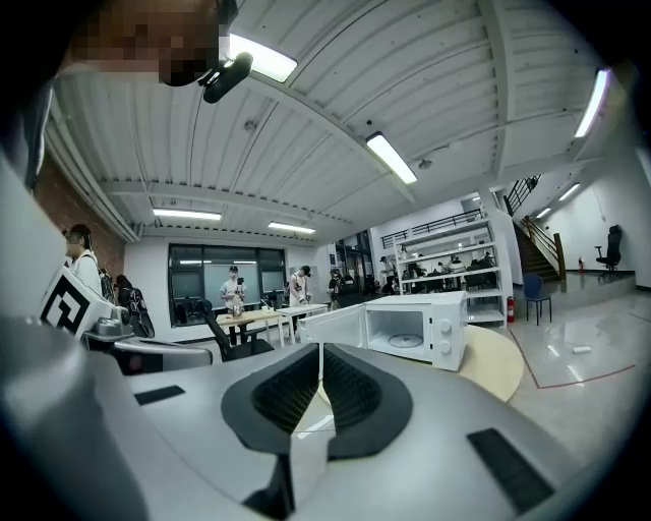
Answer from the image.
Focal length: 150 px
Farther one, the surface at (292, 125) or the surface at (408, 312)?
surface at (292, 125)
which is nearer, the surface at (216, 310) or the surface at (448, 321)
surface at (448, 321)
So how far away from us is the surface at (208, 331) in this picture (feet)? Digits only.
10.8
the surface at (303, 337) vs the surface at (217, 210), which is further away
surface at (217, 210)
